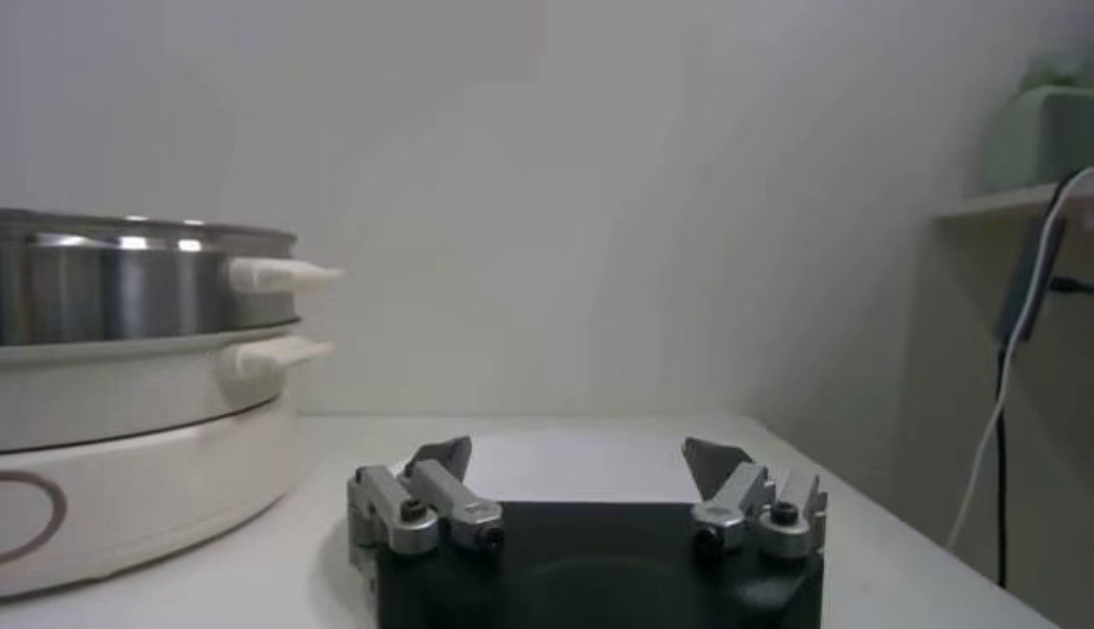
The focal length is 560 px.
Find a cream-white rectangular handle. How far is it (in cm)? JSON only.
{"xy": [257, 359], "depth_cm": 37.7}
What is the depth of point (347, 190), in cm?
72.0
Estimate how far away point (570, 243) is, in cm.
74.0
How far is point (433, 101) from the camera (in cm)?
71.1
